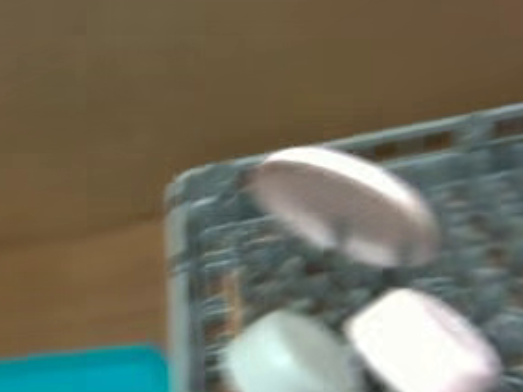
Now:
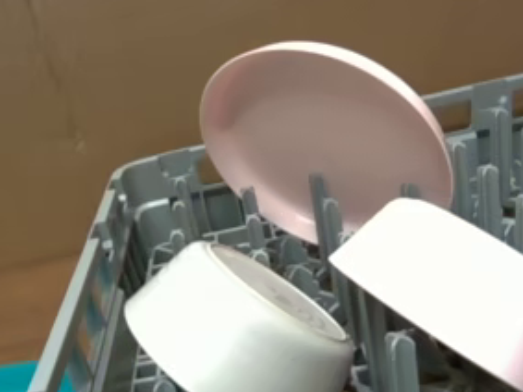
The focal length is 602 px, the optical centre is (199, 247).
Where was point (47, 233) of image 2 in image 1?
[109, 208]
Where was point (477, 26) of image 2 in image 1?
[471, 59]
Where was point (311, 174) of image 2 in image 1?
[333, 212]
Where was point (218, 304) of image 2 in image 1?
[289, 376]
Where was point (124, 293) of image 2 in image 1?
[196, 297]
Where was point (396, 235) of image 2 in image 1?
[394, 329]
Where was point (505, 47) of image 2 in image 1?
[491, 74]
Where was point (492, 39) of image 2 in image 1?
[482, 69]
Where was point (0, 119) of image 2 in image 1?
[72, 127]
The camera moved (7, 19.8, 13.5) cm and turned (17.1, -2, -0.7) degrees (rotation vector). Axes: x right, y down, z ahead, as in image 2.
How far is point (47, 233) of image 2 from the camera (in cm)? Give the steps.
Same point in image 1: (109, 208)
Lens distortion: small
With the camera's turn undone = (109, 208) rotated by (-17.1, 2, 0.7) degrees = (128, 389)
Shift in y = 389 - 233 = 156 px
Pixels from centre = 389 - 247 = 142 px
Depth = (focal length * move down - pixels from centre * move ahead) / shift = (602 * 19.8 - 142 * 13.5) / 156 = (11919.6 - 1917) / 156 = 10002.6 / 156 = 64.1 cm
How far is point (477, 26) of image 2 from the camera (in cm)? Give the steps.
Same point in image 1: (471, 59)
Lens distortion: small
With the camera's turn undone = (471, 59) rotated by (-17.1, 2, 0.7) degrees = (485, 246)
Shift in y = 246 - 26 = 220 px
Pixels from centre = 246 - 247 = -1 px
Depth = (focal length * move down - pixels from centre * move ahead) / shift = (602 * 19.8 - (-1) * 13.5) / 220 = (11919.6 - (-13.5)) / 220 = 11933.1 / 220 = 54.2 cm
